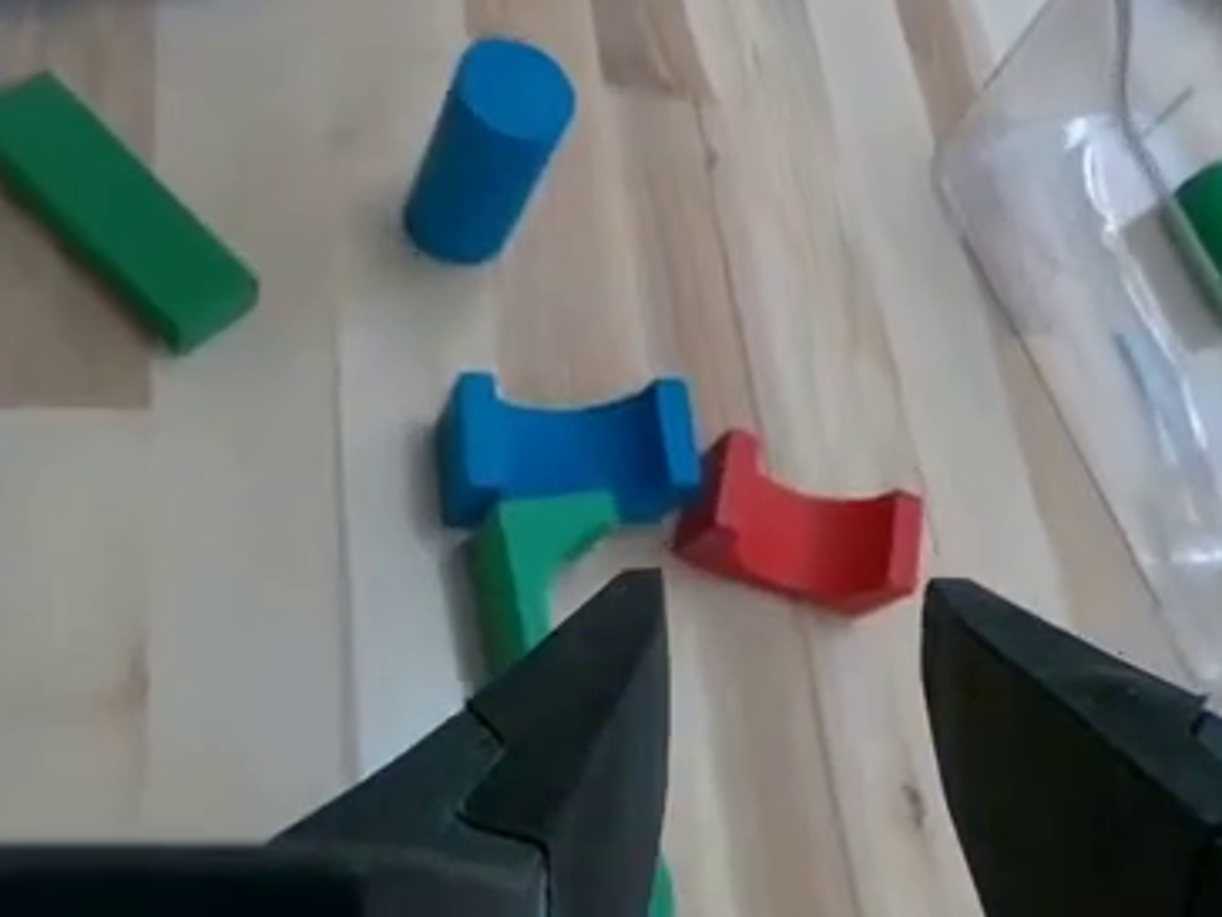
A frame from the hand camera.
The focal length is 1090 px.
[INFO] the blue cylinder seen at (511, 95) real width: 0.027 meters.
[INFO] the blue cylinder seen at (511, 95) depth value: 0.259 meters.
